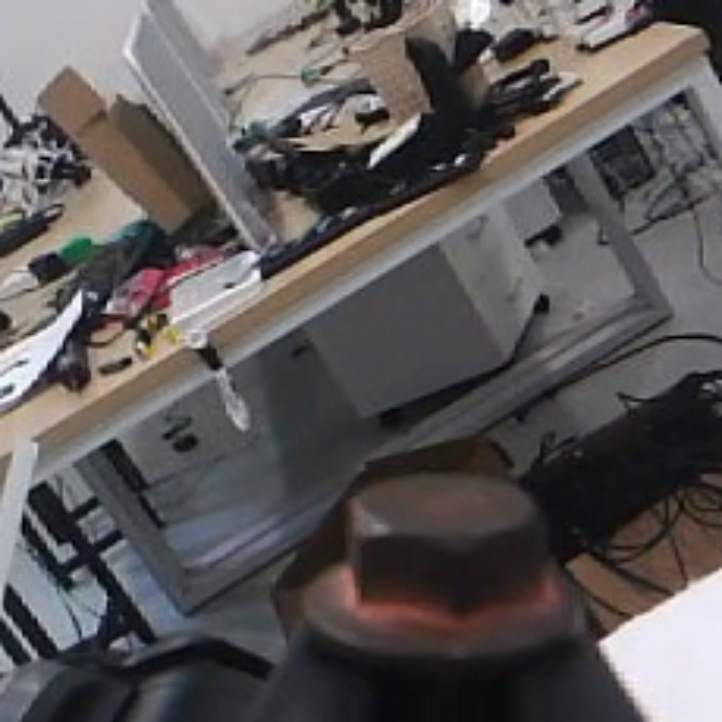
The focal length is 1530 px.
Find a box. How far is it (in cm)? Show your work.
Location: (114, 133)
Edge pixels: (59, 75), (197, 212)
Size in pixels = √((197 - 59)² + (212 - 75)²) = 194 px
True size ≈ 28.3 cm
Distance = focal length · true size / size in pixels = 1530 · 28.3 / 194 = 223.2 cm
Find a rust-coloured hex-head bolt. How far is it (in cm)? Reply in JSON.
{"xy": [450, 576], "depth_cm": 10.3}
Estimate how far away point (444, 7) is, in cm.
209.5
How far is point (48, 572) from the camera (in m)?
3.321
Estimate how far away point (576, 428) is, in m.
2.939
